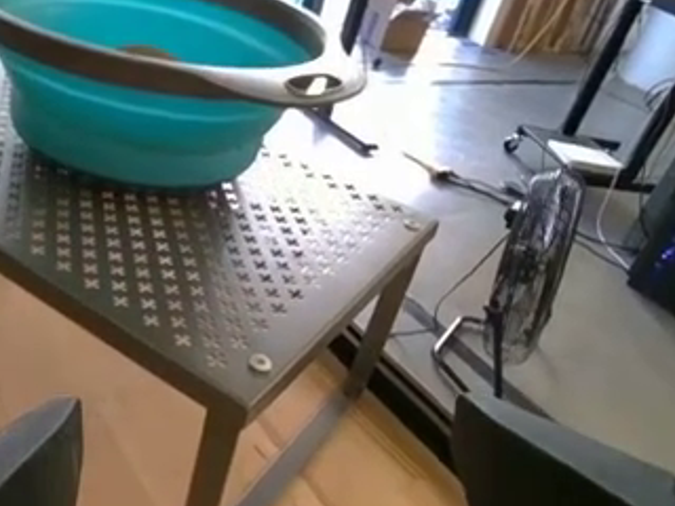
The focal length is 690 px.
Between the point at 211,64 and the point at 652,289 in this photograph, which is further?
the point at 652,289

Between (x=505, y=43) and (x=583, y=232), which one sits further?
(x=505, y=43)

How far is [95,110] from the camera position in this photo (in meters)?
0.29

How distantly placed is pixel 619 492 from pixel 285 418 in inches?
14.66

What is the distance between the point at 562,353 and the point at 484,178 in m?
1.24

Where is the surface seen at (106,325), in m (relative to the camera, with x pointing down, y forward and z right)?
(0.028, 0.257, -0.091)

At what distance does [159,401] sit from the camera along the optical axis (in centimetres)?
40.8

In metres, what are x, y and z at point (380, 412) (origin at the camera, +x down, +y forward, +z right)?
(0.108, 0.467, 0.027)

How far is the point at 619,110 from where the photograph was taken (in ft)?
13.83

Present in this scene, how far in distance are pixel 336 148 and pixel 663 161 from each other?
154.7 centimetres

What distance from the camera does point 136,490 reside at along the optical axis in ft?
1.14

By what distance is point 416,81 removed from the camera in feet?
14.28

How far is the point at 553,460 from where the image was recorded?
0.09 metres

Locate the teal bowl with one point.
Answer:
(140,51)

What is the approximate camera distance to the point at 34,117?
31.5 centimetres

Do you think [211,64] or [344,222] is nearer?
[344,222]

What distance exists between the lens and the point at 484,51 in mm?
5396

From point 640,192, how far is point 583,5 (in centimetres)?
258.0
